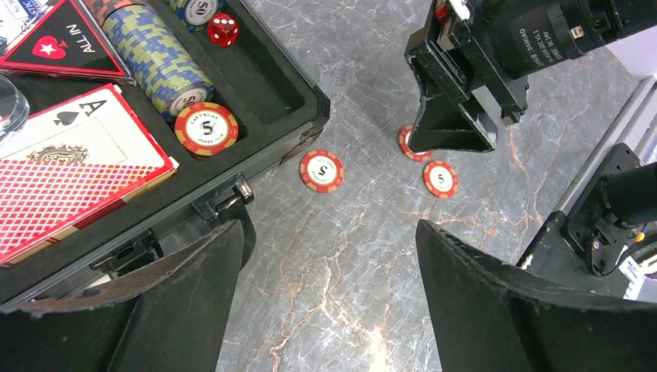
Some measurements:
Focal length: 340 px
Input: fingertips—the red-white poker chip seen at (320, 168) distance? No need to be exact.
Output: Around 15 centimeters
